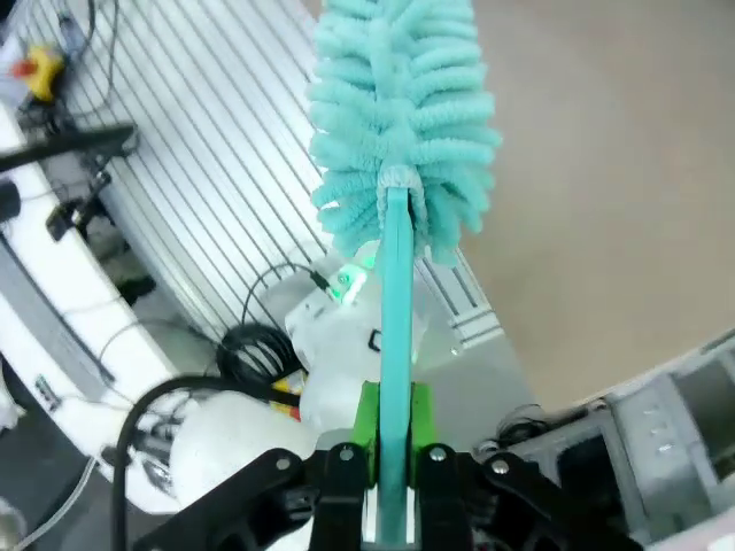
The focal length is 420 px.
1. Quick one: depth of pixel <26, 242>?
~58.0 centimeters
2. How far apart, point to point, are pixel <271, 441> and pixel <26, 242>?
~65.6 centimeters
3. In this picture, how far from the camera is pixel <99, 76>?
~53.0 centimeters
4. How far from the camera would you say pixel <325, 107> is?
~12.3 centimeters
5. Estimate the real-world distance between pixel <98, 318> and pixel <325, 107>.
~67.5 centimeters
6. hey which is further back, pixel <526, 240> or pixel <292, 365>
Pixel <292, 365>
